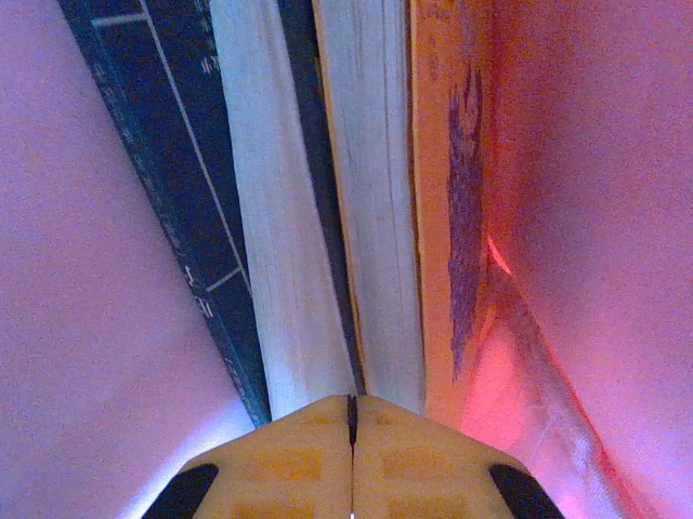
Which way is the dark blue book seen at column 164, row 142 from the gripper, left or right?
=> Left, that's it.
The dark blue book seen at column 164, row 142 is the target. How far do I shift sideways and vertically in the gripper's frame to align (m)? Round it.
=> Shift 0.03 meters to the left and 0.06 meters up.
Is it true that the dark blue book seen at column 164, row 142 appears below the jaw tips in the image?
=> No.
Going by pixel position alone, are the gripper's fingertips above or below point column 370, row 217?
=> The gripper's fingertips appear below point column 370, row 217 in the shot.
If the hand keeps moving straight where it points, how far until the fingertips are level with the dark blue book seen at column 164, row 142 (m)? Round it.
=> Approximately 0.01 meters.
